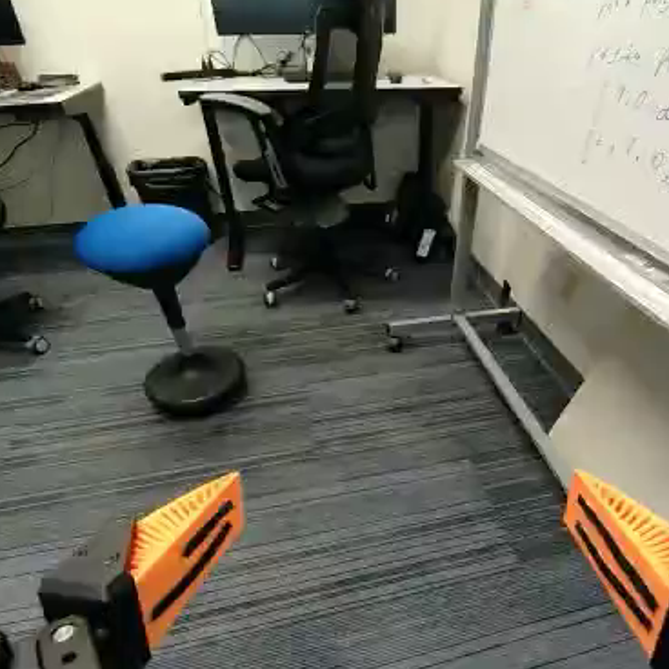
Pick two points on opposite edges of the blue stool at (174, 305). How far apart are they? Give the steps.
Physical size ≈ 61.3 cm
Endpoints: (126, 208), (224, 405)
Size in pixels = √((224 − 126)² + (405 − 208)²) = 220 px
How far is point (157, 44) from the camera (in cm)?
203.3
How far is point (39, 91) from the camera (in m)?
1.824
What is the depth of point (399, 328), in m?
1.684
